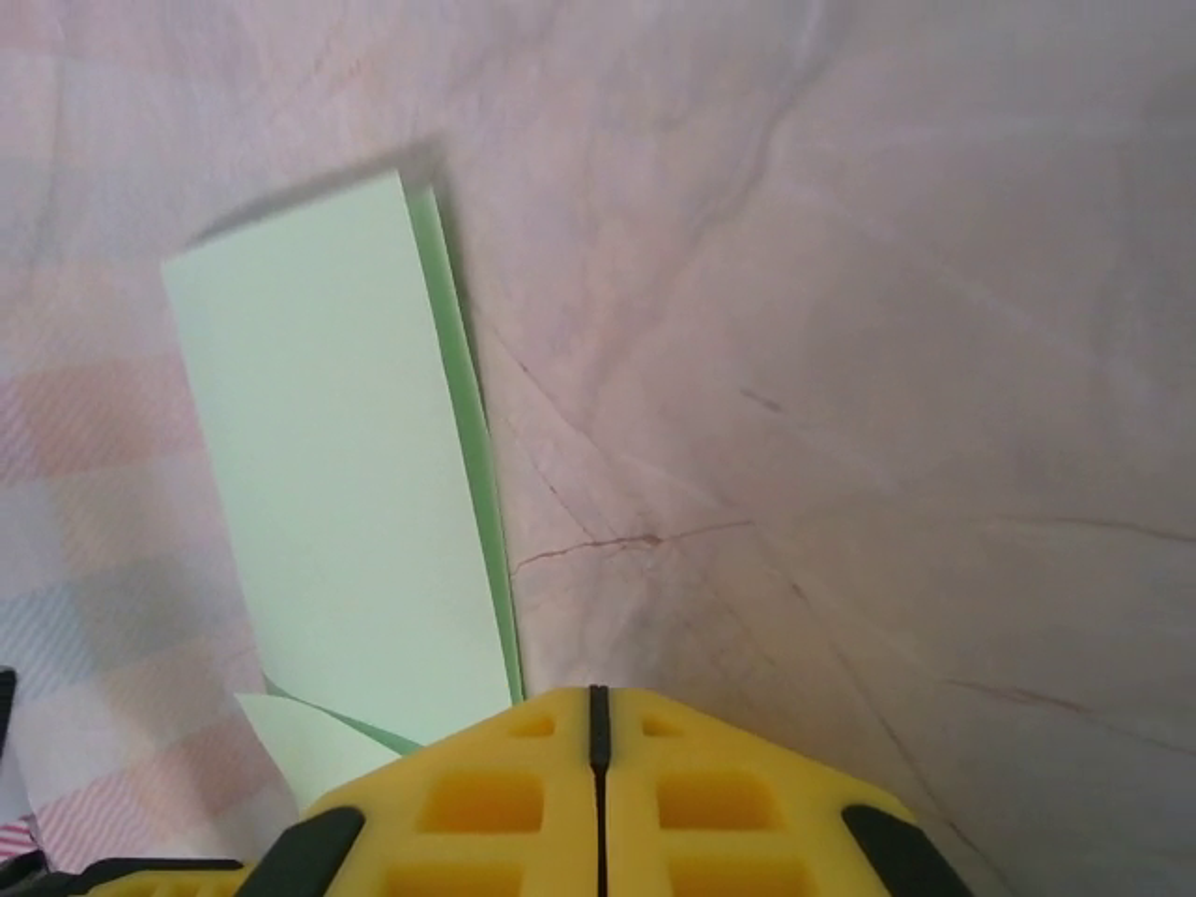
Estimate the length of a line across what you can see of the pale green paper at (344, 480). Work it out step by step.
Actual size ≈ 10.0 cm
Edges: (279, 216), (409, 738)
Size in pixels = √((409 - 279)² + (738 - 216)²) = 538 px
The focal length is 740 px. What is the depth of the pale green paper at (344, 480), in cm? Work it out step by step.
Distance = focal length × actual size / size in pixels = 740 × 10.0 / 538 = 13.8 cm
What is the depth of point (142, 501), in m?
0.21
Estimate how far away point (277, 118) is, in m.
0.12
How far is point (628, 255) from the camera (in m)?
0.08
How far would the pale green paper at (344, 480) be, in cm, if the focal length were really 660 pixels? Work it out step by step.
Distance = focal length × actual size / size in pixels = 660 × 10.0 / 538 = 12.3 cm
